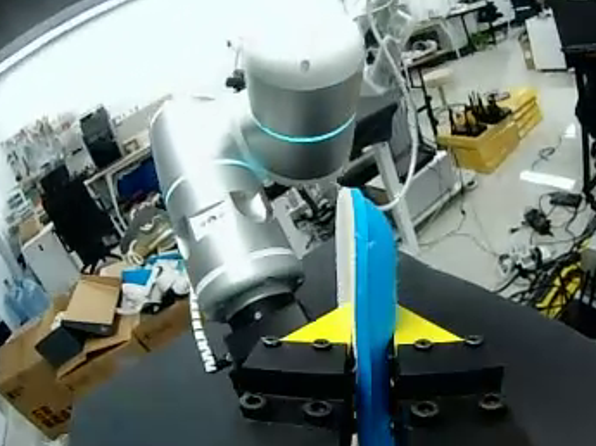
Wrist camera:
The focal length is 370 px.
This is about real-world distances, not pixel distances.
As the crow flies, the spot at <534, 215> to the spot at <137, 187> is 3.9m.
Of the two, the spot at <149, 382> and the spot at <116, 324>, the one nearest the camera is the spot at <149, 382>.
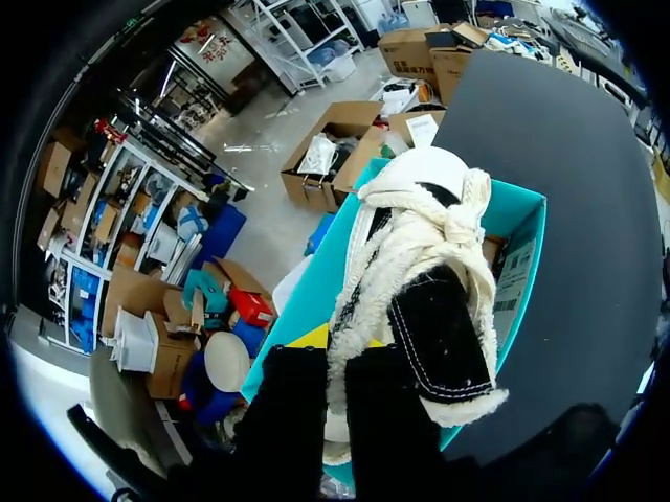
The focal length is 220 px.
As the crow flies, the spot at <484, 249> to the spot at <310, 137> is 1.3m.
Of the two, the spot at <302, 122> and the spot at <310, 137>, the one nearest the camera is the spot at <310, 137>.
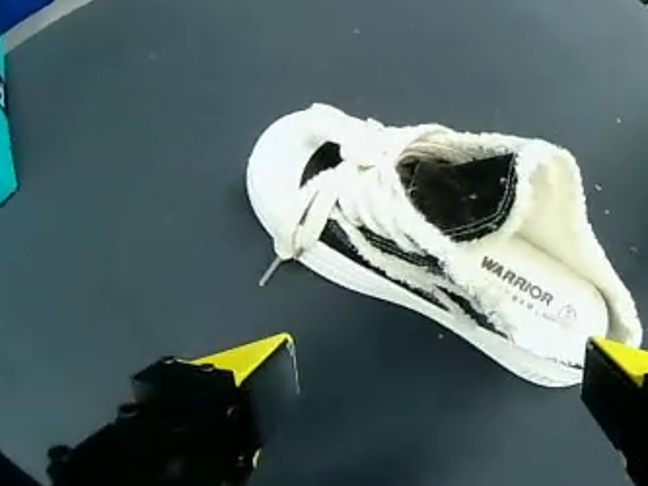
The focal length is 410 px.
As the crow flies, the spot at <300, 187> to the spot at <279, 37> is 0.2m.
Of the two, the spot at <506, 80> and the spot at <530, 158>, the one nearest the camera is the spot at <530, 158>.
